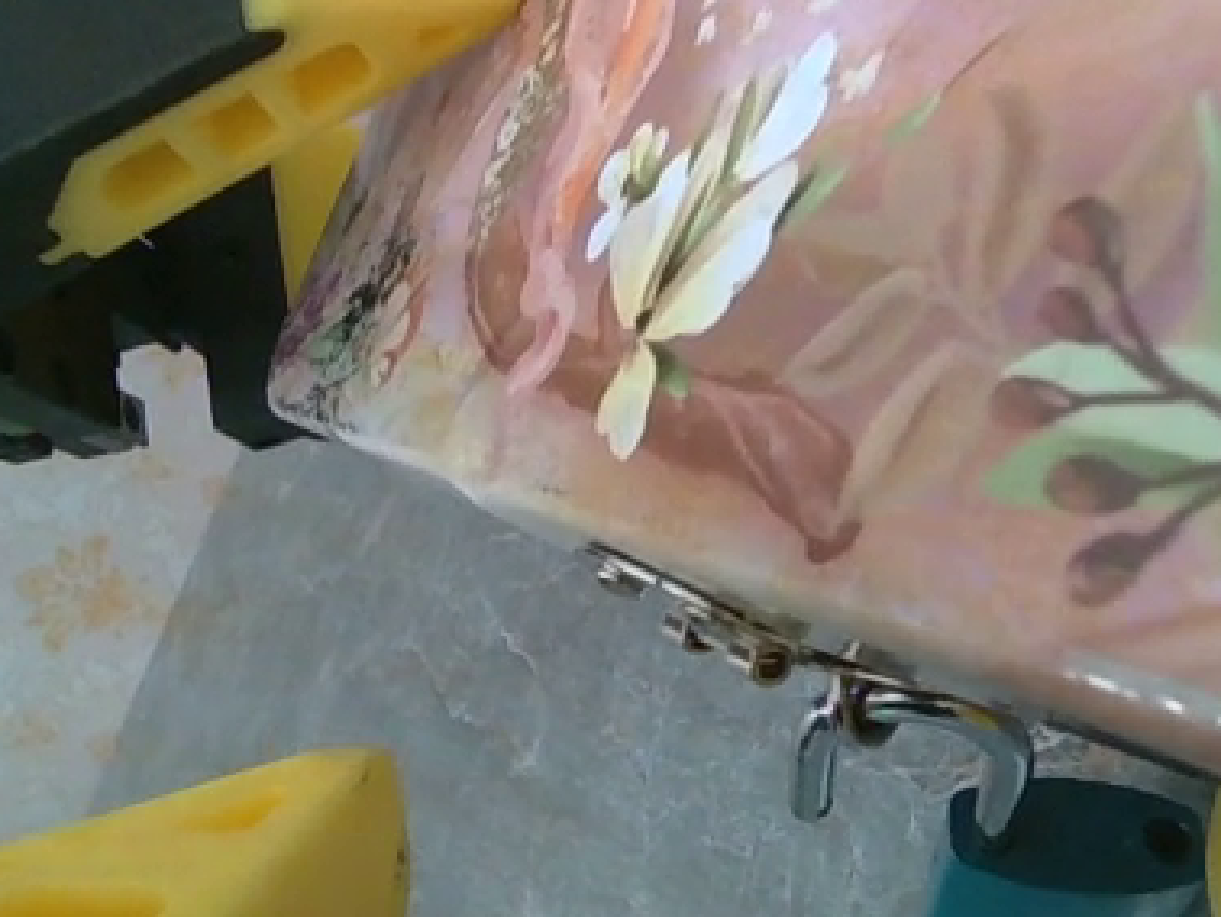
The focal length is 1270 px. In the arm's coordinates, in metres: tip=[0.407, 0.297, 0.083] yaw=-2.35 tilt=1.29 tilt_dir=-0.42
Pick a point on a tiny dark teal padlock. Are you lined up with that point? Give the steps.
Tiny dark teal padlock: at (1067, 899)
Going straight down, the gripper lands at: (1190, 904)
Error right in the image ≈ -0.008 m
Error up in the image ≈ 0.001 m
Image right, in the arm's axes = (cos(yaw), sin(yaw)) = (cos(-2.35), sin(-2.35)) = (-0.703, -0.711)
Image up, in the arm's axes = (-sin(yaw), cos(yaw)) = (0.711, -0.703)
Move = error right · image right + error up · image up = -0.008 · (-0.703, -0.711) + 0.001 · (0.711, -0.703) = (0.006, 0.005) m
New position = tip + move = (0.407, 0.297) + (0.006, 0.005) = (0.413, 0.302) m
Distance to move = √(0.006² + 0.005²) = 0.008 m
Lined up (within 0.02 m)? 0.008 < 0.02, so yes
